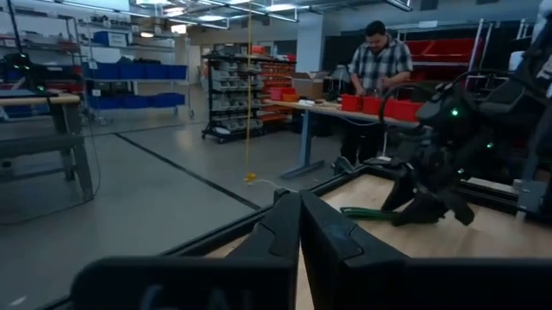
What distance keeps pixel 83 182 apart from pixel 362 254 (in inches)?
106.48

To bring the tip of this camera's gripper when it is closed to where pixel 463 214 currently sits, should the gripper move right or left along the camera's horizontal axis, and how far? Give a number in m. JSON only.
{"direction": "right", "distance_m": 0.261}

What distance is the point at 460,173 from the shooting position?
442 mm

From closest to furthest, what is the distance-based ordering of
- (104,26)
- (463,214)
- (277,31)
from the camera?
(463,214)
(104,26)
(277,31)

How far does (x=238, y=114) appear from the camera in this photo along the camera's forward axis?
404.5 cm

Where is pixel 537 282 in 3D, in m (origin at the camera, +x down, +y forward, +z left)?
(0.016, 0.036, -0.033)

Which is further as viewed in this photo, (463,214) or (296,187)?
(296,187)

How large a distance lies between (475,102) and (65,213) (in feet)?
7.912

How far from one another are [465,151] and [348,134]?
6.653ft

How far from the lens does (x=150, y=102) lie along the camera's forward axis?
4.475 meters

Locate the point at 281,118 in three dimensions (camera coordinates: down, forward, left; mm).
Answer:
(-628, 4459, -57)

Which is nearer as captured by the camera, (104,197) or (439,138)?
(439,138)

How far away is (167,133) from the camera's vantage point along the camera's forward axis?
4138mm

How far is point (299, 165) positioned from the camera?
3.010 metres

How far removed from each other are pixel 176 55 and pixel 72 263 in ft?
13.829

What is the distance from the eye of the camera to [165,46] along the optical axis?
4.753 m

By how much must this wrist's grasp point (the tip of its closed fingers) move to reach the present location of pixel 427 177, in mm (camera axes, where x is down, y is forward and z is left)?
(13, 336, -229)

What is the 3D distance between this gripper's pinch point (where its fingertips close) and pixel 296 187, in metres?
2.386

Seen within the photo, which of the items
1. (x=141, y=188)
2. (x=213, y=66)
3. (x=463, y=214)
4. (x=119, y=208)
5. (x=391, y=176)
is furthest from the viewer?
(x=213, y=66)

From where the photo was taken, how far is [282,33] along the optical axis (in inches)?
200.28

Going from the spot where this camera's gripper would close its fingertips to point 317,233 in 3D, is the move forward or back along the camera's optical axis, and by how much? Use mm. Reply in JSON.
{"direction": "back", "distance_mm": 29}

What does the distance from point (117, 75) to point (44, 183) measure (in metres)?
2.251

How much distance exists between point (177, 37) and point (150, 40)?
45.0 centimetres

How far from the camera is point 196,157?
318.6cm

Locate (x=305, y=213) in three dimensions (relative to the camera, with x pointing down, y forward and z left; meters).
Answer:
(0.018, 0.091, -0.009)

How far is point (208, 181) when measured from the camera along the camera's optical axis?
2544 millimetres
